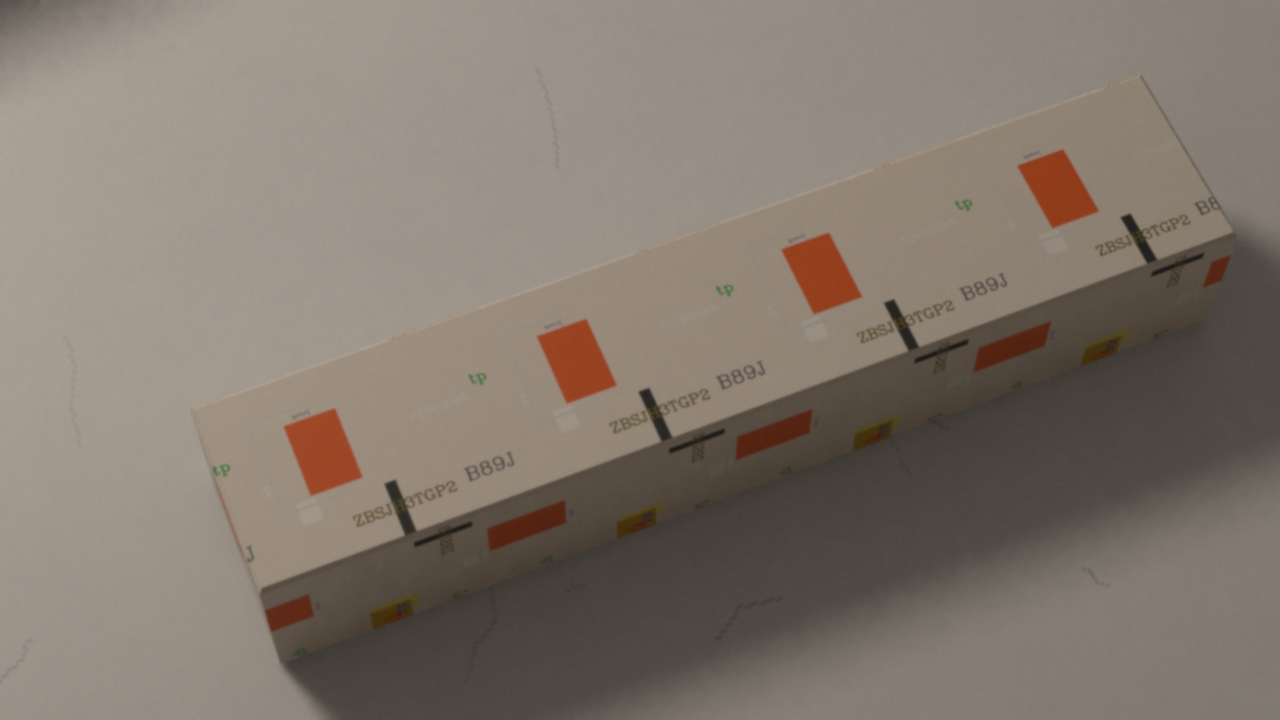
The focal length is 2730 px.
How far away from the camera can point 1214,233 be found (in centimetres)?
53.6

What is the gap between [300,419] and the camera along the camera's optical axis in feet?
1.695

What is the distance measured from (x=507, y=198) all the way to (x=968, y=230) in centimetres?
10.3

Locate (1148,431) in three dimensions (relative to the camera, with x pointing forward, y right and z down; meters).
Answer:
(0.555, 0.103, 0.015)

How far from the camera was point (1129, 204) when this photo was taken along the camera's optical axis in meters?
0.540

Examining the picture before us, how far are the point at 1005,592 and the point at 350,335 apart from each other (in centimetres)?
14.4

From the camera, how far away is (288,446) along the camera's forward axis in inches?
20.24

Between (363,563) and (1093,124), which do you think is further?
(1093,124)

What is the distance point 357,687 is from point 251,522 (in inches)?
1.71

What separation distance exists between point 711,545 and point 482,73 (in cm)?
12.3

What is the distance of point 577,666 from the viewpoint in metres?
0.530

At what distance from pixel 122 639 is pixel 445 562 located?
67 millimetres

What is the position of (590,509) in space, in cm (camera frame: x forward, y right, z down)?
(52.6, -1.0, 2.9)

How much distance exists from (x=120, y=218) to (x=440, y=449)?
0.108 metres

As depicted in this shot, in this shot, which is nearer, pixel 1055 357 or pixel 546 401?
pixel 546 401

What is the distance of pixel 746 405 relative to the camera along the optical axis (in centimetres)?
51.8

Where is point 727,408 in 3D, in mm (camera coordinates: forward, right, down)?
(518, 17, 9)

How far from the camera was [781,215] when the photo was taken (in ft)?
1.766

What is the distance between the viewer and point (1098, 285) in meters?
0.531

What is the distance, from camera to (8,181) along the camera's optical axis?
58.3 centimetres

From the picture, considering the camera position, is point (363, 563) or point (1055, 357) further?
point (1055, 357)
